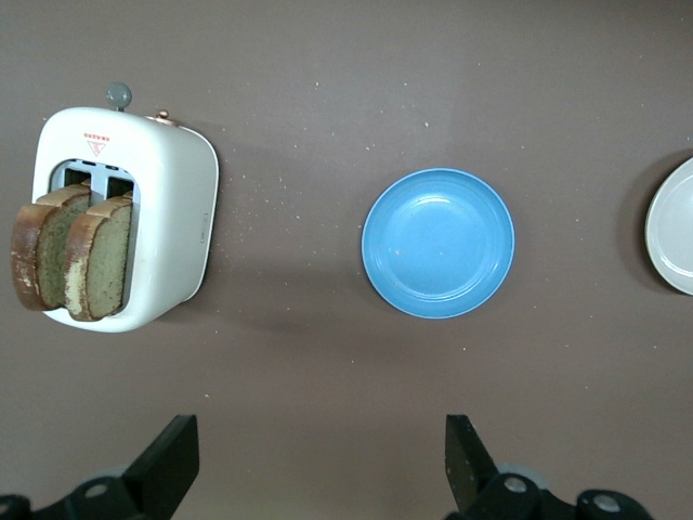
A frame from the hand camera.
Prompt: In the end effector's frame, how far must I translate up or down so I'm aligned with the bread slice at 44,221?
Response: 8.2 cm up

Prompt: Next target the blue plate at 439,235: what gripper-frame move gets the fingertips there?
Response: 12.9 cm to the right; 6.6 cm up; 40.5 cm forward

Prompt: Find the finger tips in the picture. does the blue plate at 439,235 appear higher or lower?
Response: higher

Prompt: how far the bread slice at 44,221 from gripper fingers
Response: 31.6 cm

